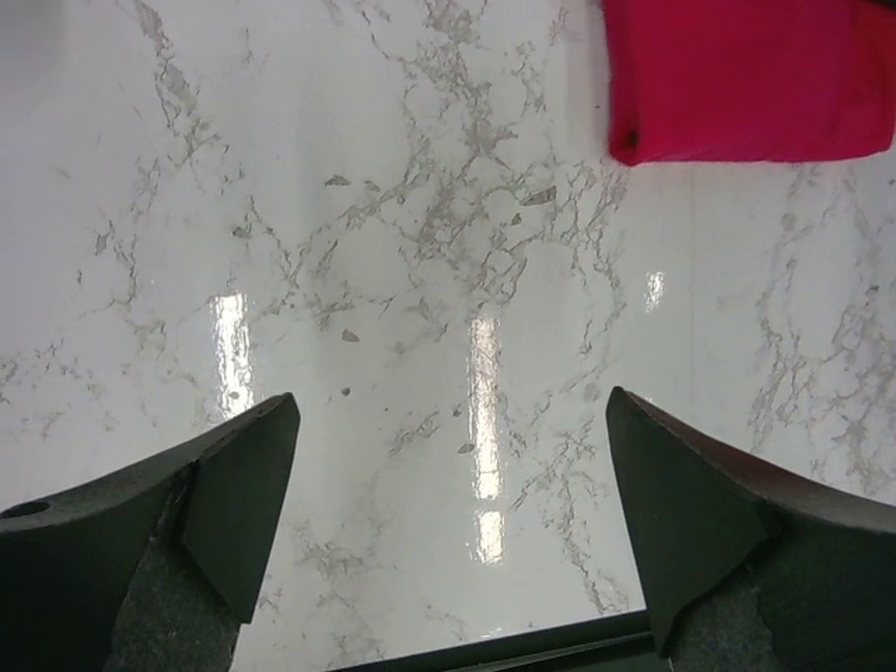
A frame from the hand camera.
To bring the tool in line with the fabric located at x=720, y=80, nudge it right.
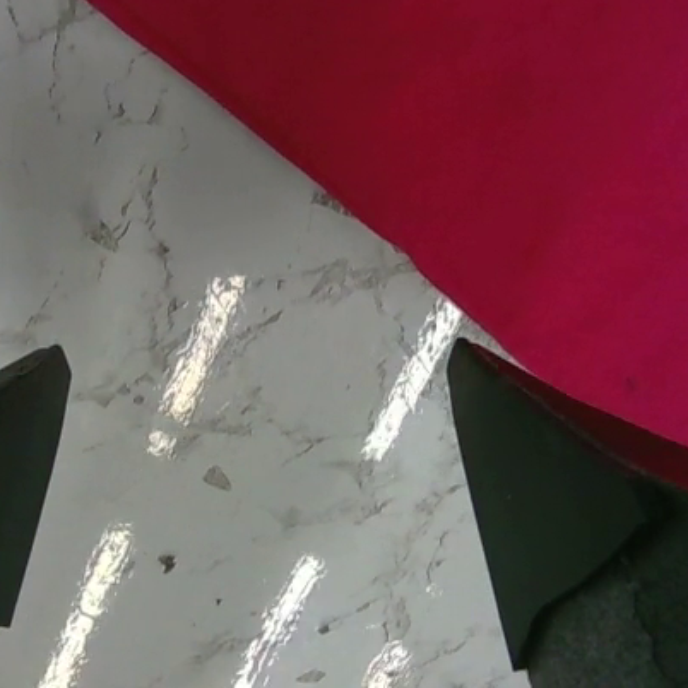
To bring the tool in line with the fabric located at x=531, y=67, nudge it right.
